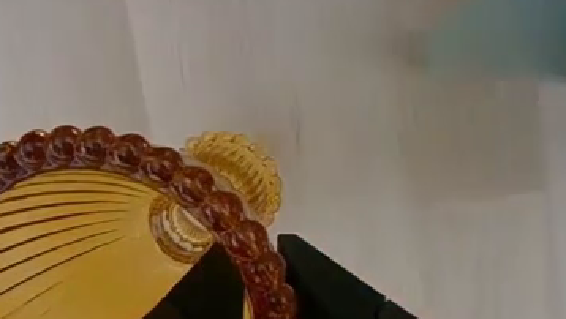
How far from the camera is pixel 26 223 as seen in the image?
95 mm

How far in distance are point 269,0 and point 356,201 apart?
82 millimetres

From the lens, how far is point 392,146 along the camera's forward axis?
19.6cm

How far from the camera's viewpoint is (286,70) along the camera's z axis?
19.6cm

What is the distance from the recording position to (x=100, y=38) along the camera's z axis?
0.656ft

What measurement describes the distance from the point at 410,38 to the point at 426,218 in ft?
0.217

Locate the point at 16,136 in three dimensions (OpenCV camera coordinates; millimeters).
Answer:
(-116, -10, 209)

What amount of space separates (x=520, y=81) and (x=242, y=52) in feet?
0.322

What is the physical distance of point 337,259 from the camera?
204mm

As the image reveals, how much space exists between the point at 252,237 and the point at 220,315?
0.016m

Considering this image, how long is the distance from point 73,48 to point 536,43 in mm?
172

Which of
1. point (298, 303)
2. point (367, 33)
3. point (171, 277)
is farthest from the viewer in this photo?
point (367, 33)

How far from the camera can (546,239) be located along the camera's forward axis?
0.646ft

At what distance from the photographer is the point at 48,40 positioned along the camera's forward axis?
0.663ft

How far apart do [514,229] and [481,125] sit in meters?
0.040

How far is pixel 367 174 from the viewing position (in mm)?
199

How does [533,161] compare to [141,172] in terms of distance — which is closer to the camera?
[141,172]

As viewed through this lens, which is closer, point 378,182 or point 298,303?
point 298,303

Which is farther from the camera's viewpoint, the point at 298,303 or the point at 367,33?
the point at 367,33

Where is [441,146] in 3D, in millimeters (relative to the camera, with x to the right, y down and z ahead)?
(56, -5, 195)

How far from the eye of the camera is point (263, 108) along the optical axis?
19.9 centimetres

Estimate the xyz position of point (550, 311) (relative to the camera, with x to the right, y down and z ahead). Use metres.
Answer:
(0.096, 0.056, 0.200)

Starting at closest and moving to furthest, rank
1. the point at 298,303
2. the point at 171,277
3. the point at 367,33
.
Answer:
1. the point at 298,303
2. the point at 171,277
3. the point at 367,33
